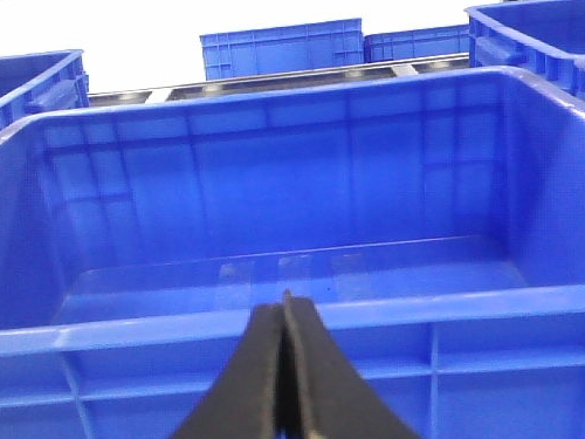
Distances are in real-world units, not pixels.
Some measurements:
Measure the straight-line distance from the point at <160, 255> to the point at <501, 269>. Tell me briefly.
approx 31.1 cm
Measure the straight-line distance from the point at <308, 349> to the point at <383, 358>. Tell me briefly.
approx 13.8 cm
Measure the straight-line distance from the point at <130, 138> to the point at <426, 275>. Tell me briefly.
approx 28.7 cm
